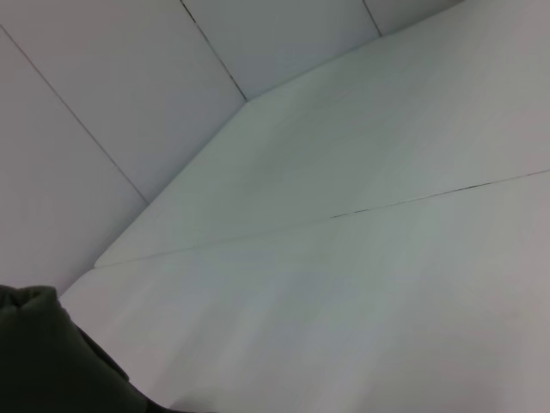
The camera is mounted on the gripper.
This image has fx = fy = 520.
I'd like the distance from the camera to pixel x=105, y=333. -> 26.1 in
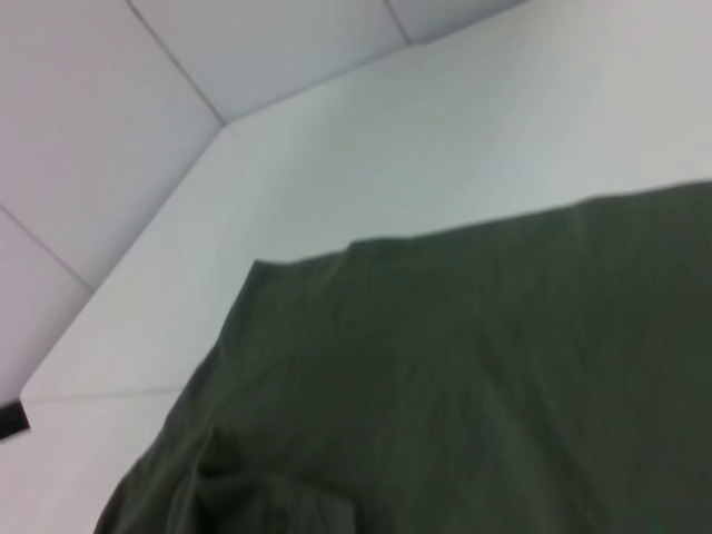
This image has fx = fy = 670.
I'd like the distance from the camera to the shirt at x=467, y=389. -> 16.9 in
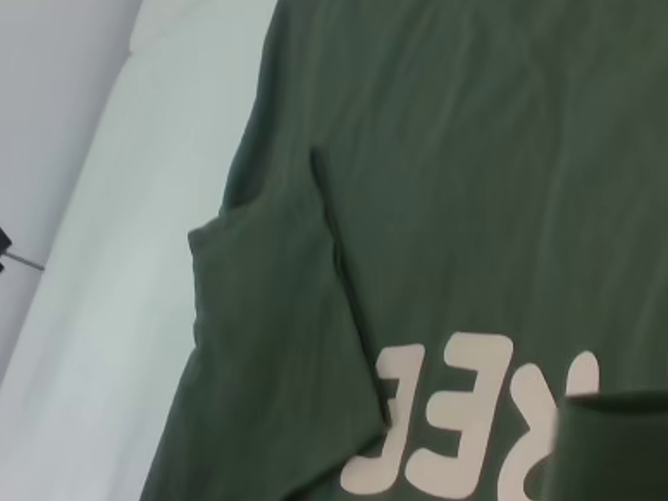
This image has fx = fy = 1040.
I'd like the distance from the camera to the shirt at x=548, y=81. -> 14.3 in
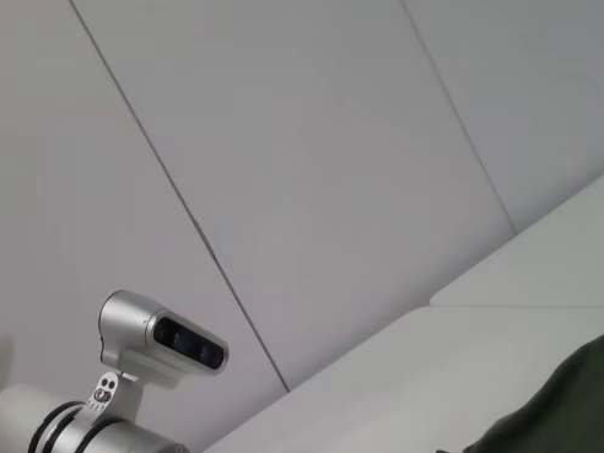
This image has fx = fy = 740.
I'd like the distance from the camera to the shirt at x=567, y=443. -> 18.7 in
